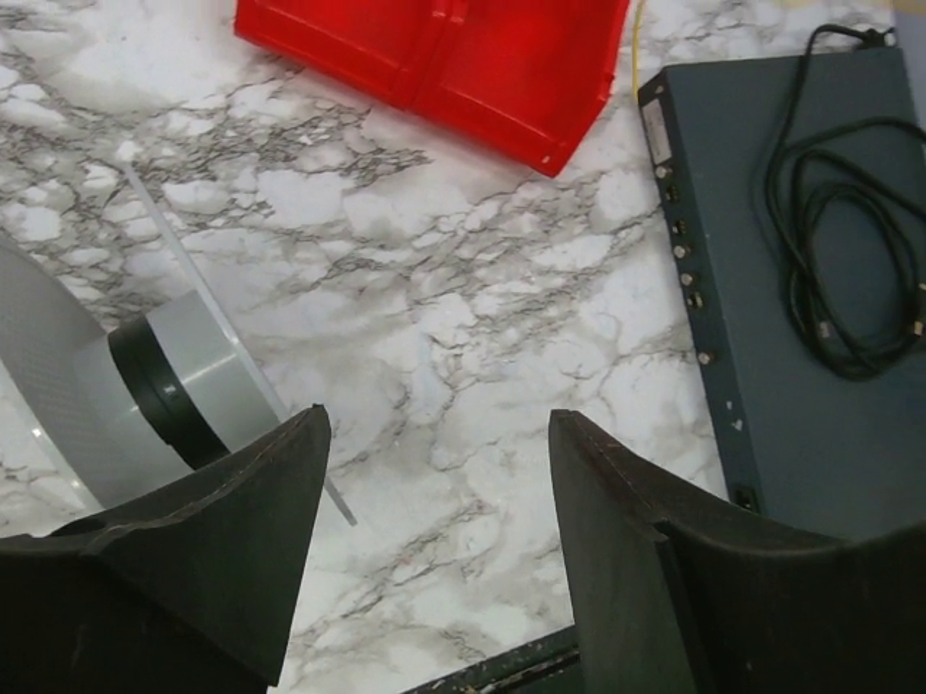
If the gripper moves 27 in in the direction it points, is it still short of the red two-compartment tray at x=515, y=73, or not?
No
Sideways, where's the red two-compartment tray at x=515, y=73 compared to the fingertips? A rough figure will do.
Estimate: 2 in right.
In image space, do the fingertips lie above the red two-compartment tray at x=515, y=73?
No.
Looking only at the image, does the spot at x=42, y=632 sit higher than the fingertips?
No.
